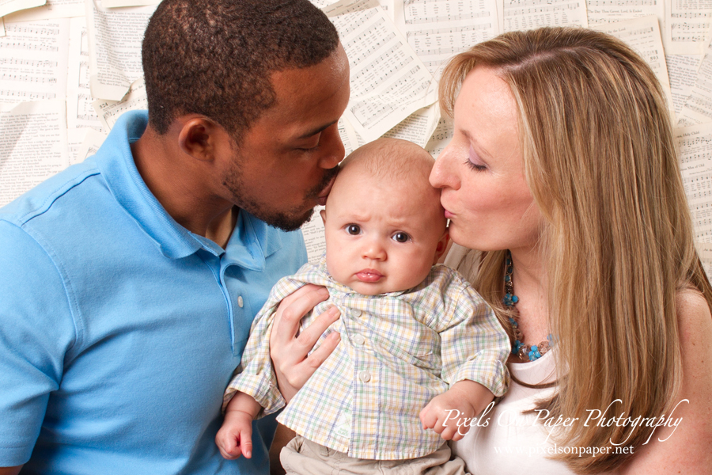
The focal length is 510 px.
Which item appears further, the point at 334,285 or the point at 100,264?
the point at 334,285

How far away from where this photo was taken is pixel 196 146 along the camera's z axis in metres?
1.29

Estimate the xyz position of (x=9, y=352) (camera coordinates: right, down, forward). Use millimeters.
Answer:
(-699, 232, 1036)

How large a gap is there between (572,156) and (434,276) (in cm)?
47

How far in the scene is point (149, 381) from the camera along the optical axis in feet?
4.04

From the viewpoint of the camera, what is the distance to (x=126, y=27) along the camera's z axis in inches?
91.6

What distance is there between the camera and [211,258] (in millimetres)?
1400

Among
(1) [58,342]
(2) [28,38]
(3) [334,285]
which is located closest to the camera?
(1) [58,342]

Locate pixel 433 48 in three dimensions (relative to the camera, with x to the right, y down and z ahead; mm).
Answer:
(364, -890, 2426)

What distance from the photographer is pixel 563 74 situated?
121 cm

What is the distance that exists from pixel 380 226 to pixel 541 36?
2.11 ft

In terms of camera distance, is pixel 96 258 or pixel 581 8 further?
pixel 581 8

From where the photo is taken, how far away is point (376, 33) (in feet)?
7.91

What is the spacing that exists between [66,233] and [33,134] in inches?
58.8

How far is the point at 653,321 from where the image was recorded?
125cm

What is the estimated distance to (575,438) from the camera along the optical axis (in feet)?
4.21

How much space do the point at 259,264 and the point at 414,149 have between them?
570mm

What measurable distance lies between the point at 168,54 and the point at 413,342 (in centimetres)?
93

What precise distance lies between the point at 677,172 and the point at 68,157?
238cm

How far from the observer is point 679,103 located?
243 centimetres

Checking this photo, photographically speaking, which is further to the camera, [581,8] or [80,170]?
[581,8]

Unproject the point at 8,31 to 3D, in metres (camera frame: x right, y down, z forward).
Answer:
(-1.54, -0.92, 2.29)

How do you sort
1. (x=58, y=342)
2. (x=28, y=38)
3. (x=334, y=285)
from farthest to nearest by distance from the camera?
(x=28, y=38)
(x=334, y=285)
(x=58, y=342)
